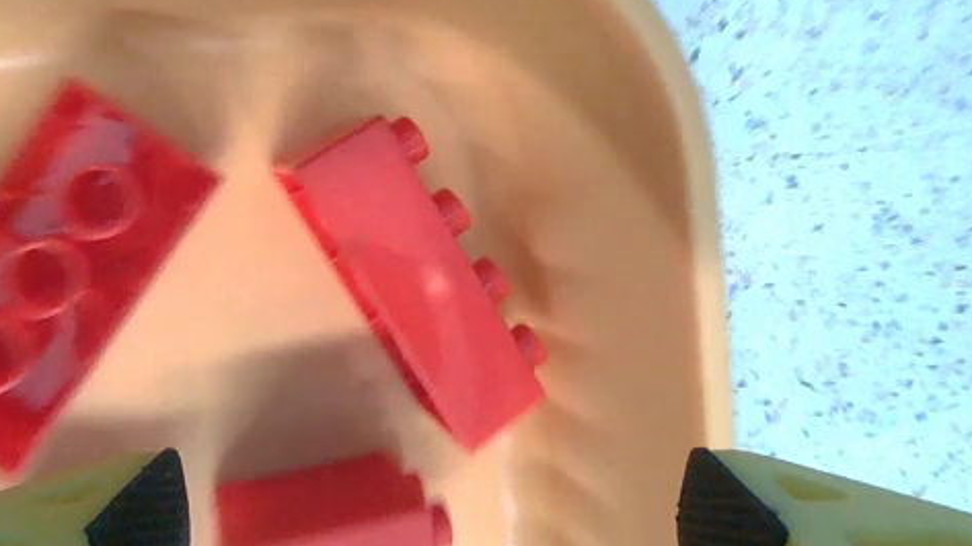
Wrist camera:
I want to add a text label beside the red lego at [19, 308] on its side facing the gripper. Should it go to the right or left of the red lego at [19, 308]?
Options: right | left
Answer: right
Scanning this image left to right, as in English, would you reach the pale orange tray at [257, 5] after or before the centre?
Options: after | before
Answer: before
